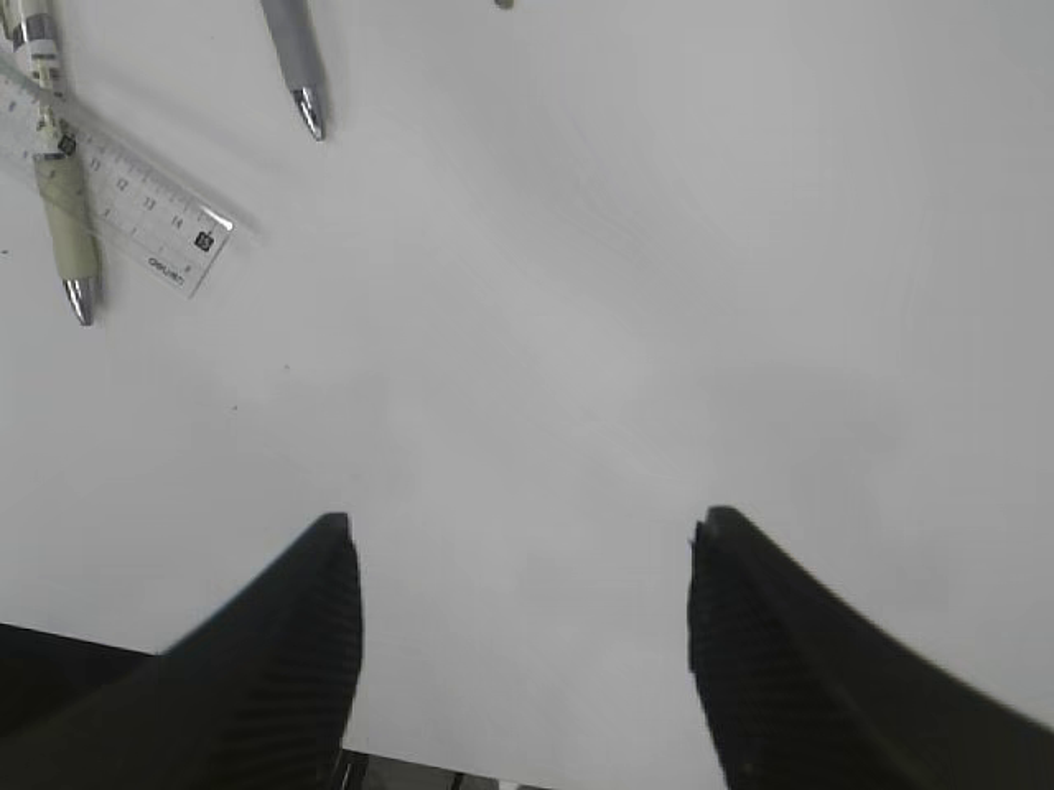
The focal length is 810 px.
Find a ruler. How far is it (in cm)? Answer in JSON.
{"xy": [144, 214], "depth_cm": 25.4}
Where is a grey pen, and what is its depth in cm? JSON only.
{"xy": [302, 53], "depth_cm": 25.0}
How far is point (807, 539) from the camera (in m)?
0.306
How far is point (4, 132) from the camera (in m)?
0.252
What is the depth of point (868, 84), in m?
0.266
